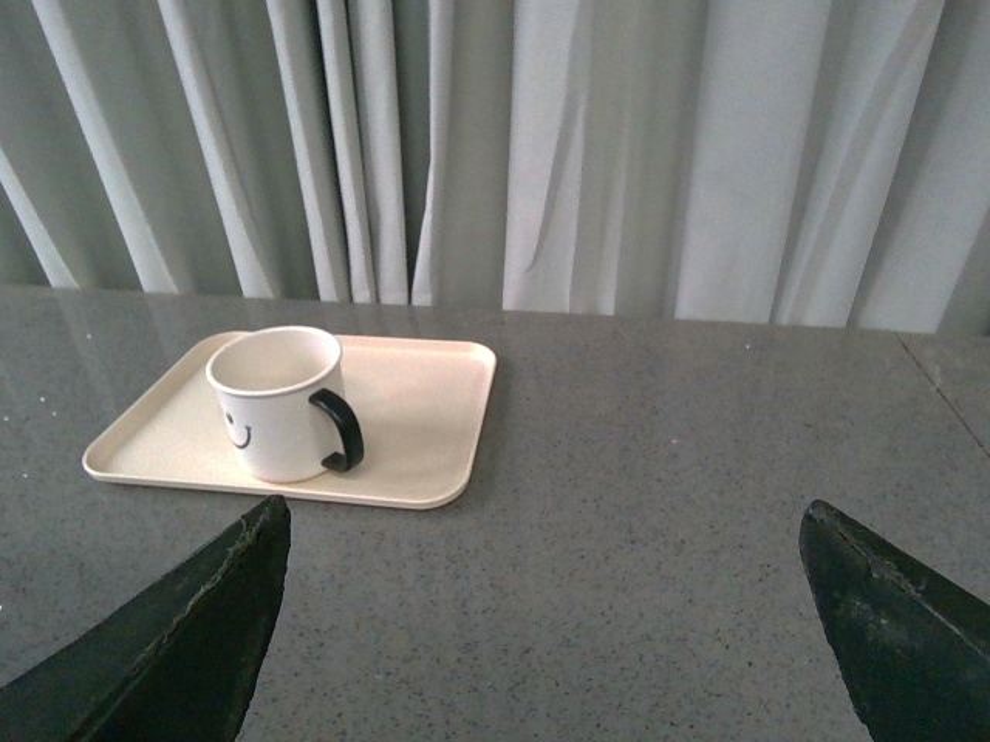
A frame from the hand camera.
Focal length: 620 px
> Am I, at my fingertips, closer than 80 cm to the mug?
Yes.
> Does the handle appear on the left or right relative to the tool tip?
Left.
> How far to go forward till I'm level with the handle?
About 28.6 cm.
